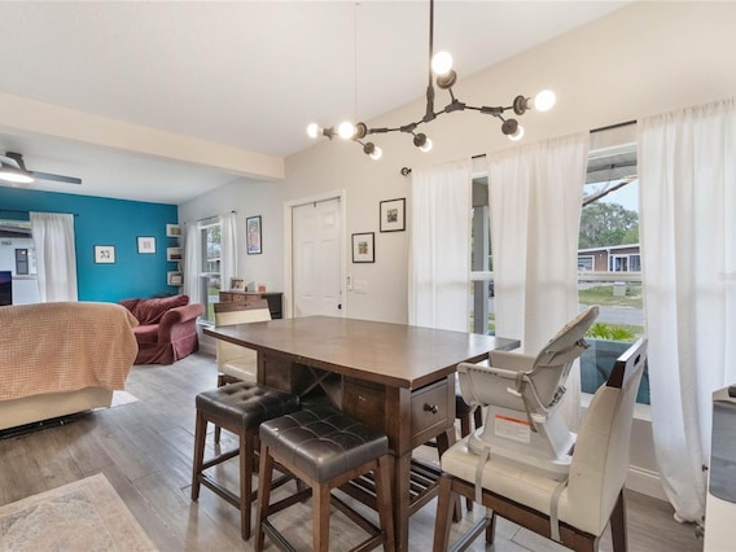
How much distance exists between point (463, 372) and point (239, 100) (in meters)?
2.79

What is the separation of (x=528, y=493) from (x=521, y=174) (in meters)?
1.89

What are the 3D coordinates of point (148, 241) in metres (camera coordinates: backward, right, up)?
(-6.57, -4.19, 0.65)

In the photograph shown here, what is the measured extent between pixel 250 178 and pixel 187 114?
143cm

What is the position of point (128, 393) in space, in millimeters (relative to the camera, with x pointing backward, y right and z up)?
(-3587, -2495, -1220)

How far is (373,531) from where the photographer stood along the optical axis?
4.87ft

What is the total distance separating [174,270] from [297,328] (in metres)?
5.87

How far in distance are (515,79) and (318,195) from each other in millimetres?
2177

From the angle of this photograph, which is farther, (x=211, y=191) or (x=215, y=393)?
(x=211, y=191)

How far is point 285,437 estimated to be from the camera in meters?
1.40

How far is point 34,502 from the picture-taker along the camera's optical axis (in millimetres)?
1854

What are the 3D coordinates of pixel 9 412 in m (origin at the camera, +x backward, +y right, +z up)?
(-2.53, -2.68, -1.02)

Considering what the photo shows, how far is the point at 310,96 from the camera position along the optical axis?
289cm

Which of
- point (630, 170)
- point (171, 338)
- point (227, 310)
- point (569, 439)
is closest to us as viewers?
point (569, 439)

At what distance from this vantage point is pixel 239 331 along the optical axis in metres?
2.03

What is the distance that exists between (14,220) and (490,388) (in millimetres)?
7065

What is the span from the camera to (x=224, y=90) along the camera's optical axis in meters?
2.72

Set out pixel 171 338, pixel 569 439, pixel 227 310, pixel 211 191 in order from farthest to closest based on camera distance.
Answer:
pixel 211 191 > pixel 171 338 > pixel 227 310 > pixel 569 439

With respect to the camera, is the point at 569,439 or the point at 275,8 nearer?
the point at 569,439

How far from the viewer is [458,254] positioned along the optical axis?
2723 mm

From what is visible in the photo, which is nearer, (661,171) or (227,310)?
(661,171)

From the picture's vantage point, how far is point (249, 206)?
496cm

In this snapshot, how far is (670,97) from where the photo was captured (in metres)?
1.95
